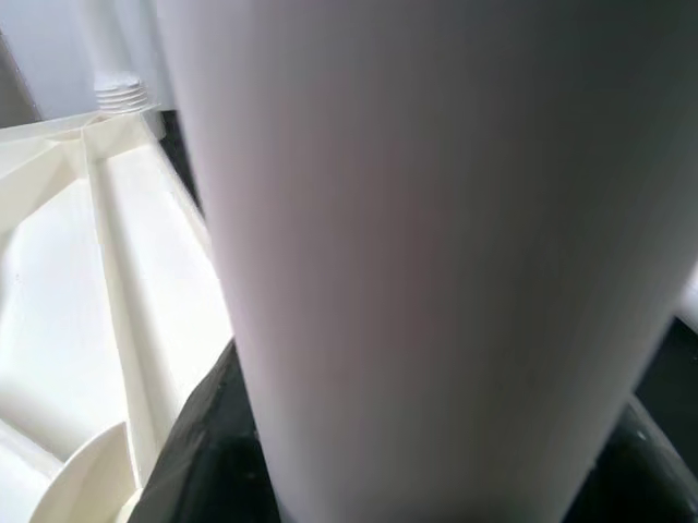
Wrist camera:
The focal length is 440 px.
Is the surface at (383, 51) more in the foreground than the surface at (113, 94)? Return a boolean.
True
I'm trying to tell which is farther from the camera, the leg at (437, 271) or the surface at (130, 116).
The surface at (130, 116).
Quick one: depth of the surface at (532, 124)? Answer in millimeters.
40 millimeters.
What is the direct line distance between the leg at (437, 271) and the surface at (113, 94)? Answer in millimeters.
454 millimeters.
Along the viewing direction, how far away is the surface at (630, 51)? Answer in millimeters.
37 millimeters.
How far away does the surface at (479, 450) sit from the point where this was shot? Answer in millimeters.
56 millimeters.
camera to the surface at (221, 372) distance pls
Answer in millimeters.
71 millimeters.
